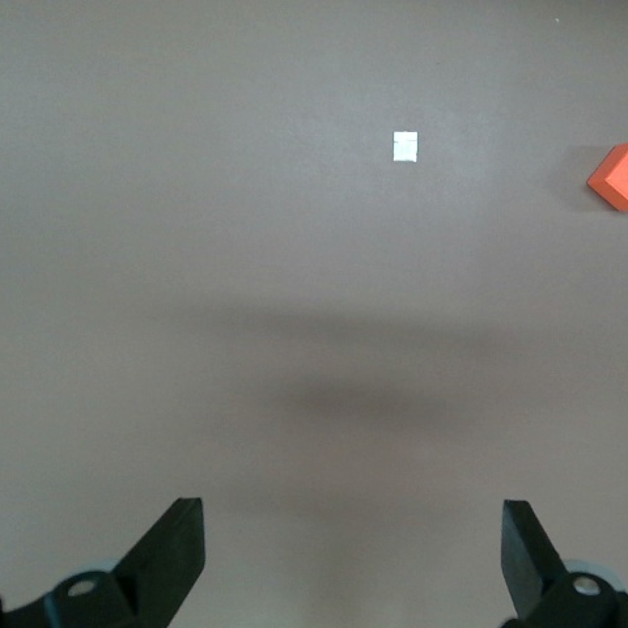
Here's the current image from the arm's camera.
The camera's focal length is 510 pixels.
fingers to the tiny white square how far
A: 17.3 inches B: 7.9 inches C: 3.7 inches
A
